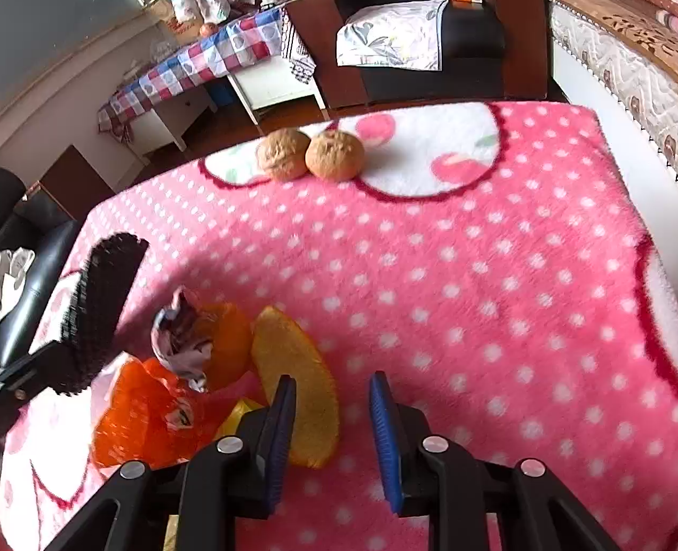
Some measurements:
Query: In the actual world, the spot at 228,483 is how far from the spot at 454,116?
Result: Roughly 238 mm
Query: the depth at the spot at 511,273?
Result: Roughly 137 mm
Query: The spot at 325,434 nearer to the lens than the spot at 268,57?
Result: Yes
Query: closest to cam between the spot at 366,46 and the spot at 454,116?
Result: The spot at 454,116
